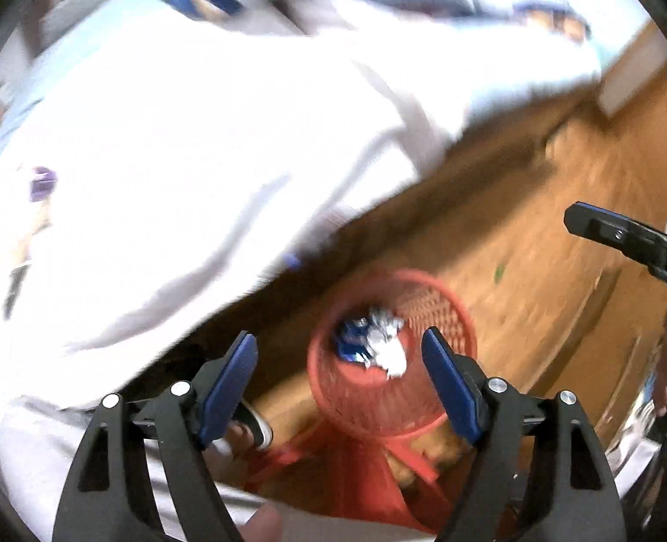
point (238,287) ↔ point (369,200) distance (centimeters) ... 8.6
depth reading for point (524,275) (centimeters) ... 65.6
spatial distance point (503,306) to point (220,416) (centimeters) ... 76.2
